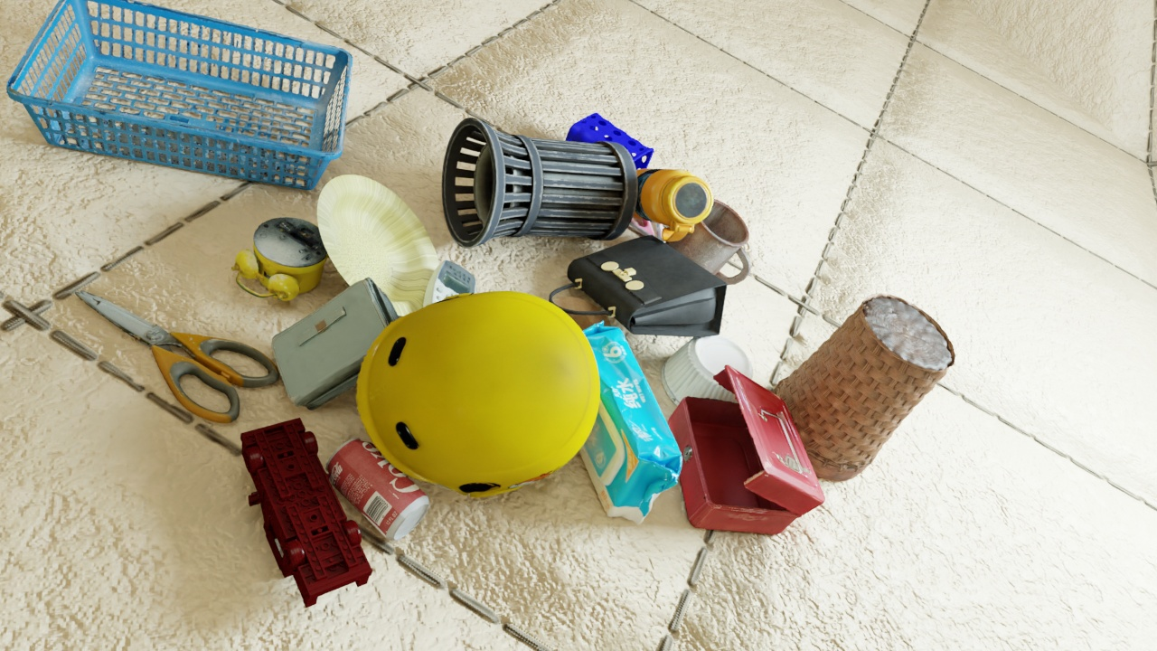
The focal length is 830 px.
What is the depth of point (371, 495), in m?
0.765
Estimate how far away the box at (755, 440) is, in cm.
95.3
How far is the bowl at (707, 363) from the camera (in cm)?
104.9
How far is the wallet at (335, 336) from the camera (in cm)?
85.9
